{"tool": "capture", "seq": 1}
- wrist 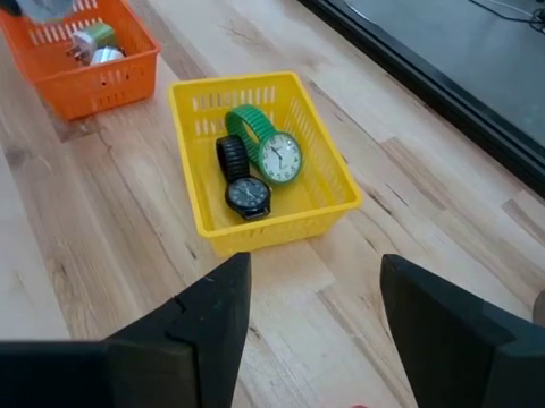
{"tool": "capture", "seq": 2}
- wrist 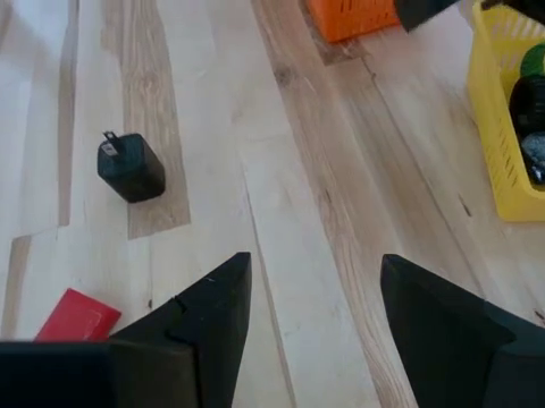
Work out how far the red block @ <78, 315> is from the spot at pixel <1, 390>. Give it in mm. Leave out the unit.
213
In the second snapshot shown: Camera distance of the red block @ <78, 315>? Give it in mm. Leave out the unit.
224
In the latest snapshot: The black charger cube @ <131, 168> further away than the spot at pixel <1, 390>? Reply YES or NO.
YES
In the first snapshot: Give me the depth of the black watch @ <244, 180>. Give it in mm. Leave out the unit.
306
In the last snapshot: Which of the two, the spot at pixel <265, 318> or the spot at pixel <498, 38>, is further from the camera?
spot at pixel <498, 38>
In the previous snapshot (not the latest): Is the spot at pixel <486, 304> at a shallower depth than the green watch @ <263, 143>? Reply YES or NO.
YES
